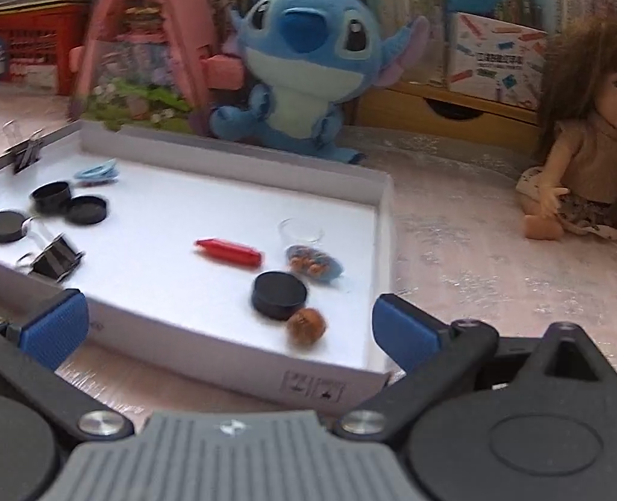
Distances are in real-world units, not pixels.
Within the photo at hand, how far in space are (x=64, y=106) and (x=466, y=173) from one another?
0.52m

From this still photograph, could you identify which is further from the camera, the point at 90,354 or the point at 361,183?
the point at 361,183

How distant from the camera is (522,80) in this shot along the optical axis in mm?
475

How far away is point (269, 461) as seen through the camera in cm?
5.2

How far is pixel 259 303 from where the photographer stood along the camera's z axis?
25.4 cm

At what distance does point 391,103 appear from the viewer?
0.51 m

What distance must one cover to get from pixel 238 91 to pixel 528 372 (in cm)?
45.7

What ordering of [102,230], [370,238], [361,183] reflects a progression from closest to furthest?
1. [102,230]
2. [370,238]
3. [361,183]

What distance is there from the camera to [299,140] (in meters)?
0.44

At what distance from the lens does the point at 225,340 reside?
0.19 meters

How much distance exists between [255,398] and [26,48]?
0.62m

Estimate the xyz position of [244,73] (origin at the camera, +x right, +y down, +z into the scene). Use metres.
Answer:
(-0.066, -0.191, 0.454)

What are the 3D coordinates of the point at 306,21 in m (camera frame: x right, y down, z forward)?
(0.003, -0.210, 0.377)

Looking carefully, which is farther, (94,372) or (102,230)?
(102,230)

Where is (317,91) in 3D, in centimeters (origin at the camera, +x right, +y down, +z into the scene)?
(1.1, -15.4, 42.0)

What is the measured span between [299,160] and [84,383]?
26.0 centimetres

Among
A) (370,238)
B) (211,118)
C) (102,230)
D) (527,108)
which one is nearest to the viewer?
(102,230)

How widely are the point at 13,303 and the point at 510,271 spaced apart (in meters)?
0.34

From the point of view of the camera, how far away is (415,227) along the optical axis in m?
0.38

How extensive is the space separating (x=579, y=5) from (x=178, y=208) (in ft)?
1.70

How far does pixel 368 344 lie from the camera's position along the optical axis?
0.812 feet

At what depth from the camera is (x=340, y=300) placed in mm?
278
